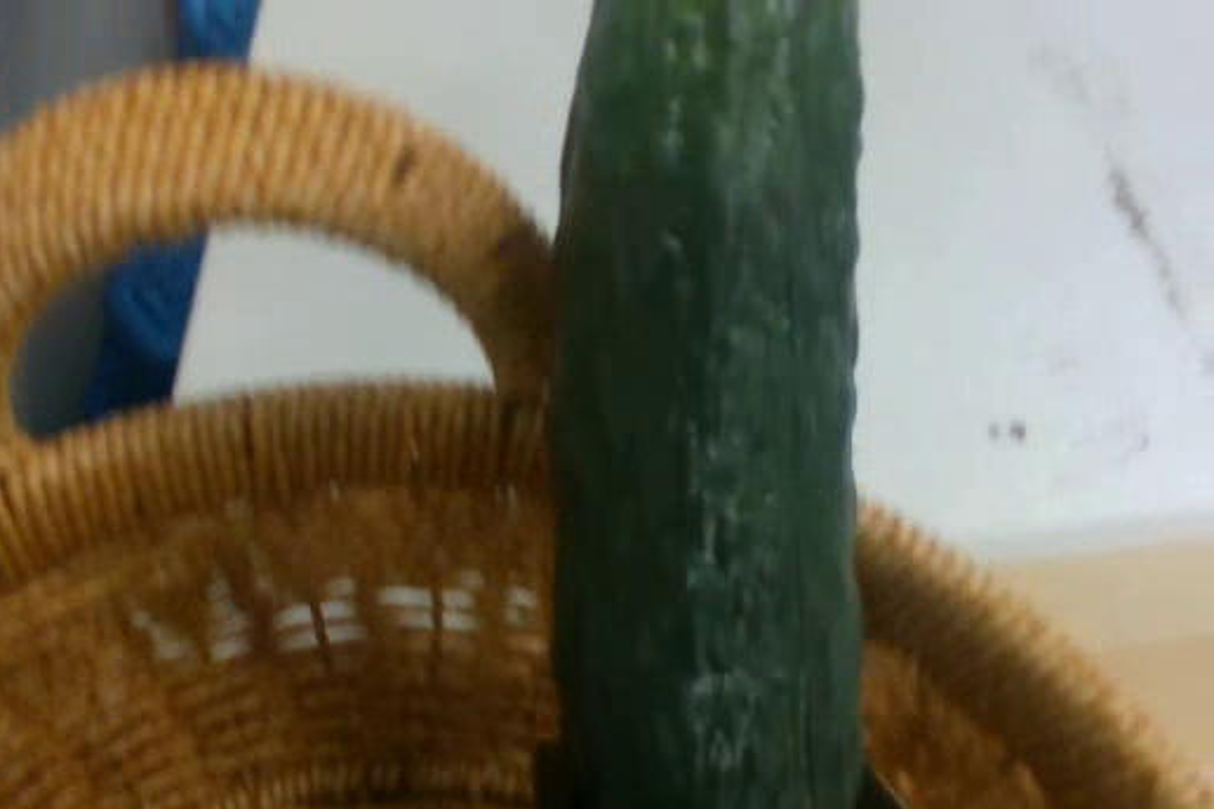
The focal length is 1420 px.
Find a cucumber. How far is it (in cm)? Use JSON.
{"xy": [709, 636], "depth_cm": 13.8}
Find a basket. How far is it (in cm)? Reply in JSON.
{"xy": [187, 659], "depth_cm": 25.7}
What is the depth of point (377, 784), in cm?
27.1
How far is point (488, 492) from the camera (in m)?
0.231
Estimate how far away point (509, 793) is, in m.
0.267
